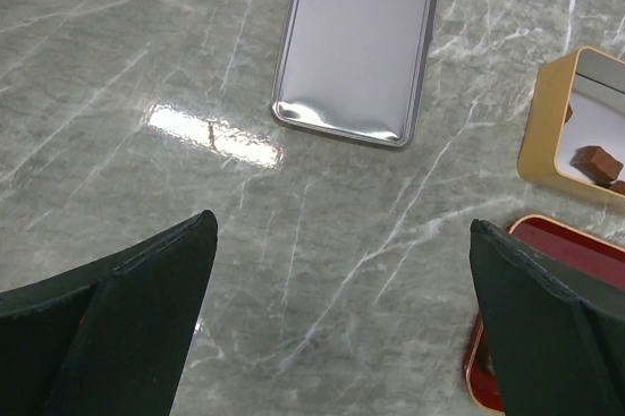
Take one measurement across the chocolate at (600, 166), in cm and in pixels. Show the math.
Actual size ~ 4.2 cm
Opposite edges: (578, 150), (616, 178)
Size in pixels = sqrt((616 - 578)**2 + (178 - 150)**2) = 47 px
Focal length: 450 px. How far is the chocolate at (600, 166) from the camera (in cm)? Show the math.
Depth = focal length * actual size / size in pixels = 450 * 4.2 / 47 = 40.2 cm
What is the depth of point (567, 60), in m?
0.378
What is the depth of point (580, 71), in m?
0.414
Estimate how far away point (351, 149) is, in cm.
36.4
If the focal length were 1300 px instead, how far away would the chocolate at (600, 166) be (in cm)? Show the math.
Depth = focal length * actual size / size in pixels = 1300 * 4.2 / 47 = 116.2 cm
